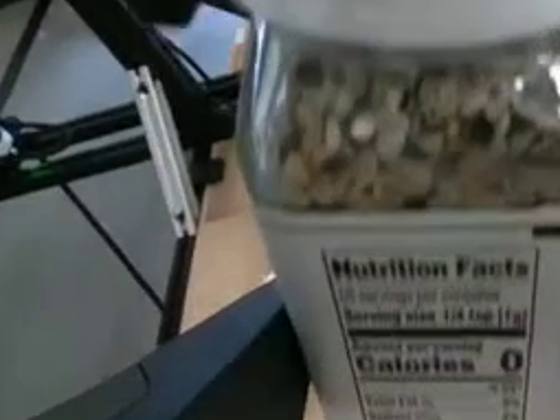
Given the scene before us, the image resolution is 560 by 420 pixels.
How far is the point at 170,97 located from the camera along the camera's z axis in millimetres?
700

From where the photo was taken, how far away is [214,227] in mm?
666

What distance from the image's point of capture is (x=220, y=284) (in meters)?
0.623

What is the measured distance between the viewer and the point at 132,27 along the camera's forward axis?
2.080 feet

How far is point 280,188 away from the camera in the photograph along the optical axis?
0.242ft

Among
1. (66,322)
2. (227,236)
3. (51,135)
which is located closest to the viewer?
(227,236)

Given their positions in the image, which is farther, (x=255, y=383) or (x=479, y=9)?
(x=255, y=383)

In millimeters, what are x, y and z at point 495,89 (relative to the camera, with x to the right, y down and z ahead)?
(20, -11, 63)

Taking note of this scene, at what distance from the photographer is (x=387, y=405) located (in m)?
0.097

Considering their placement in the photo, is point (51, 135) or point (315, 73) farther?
point (51, 135)

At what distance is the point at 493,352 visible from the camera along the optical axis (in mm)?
84

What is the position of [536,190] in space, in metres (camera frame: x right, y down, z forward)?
(0.025, -0.002, 0.066)

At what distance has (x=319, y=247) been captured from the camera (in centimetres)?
7.7

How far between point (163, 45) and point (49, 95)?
6.815 feet

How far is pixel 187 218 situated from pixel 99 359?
45.52 inches

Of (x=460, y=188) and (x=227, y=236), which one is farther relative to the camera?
(x=227, y=236)

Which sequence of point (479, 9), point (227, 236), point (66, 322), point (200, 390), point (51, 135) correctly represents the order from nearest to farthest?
point (479, 9), point (200, 390), point (227, 236), point (51, 135), point (66, 322)

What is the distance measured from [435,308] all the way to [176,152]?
0.604 meters

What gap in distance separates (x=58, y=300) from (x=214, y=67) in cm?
127.6

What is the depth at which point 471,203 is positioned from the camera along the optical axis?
69 mm

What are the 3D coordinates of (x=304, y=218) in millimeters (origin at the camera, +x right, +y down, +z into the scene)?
(3, 1, 75)
